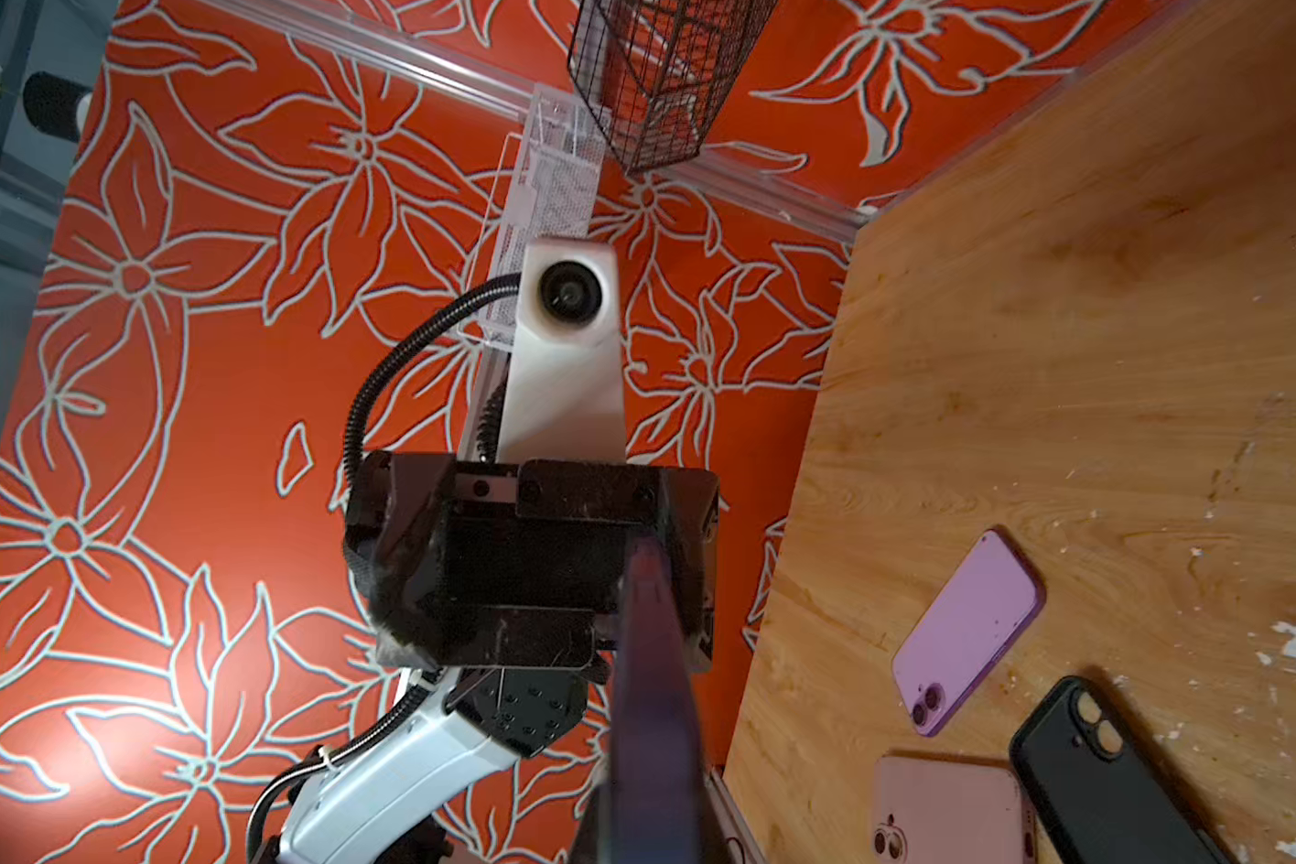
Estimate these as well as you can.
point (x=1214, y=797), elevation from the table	0.0 centimeters.
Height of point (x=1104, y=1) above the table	1.7 centimeters.
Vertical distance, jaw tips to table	30.3 centimeters.
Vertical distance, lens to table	33.1 centimeters.
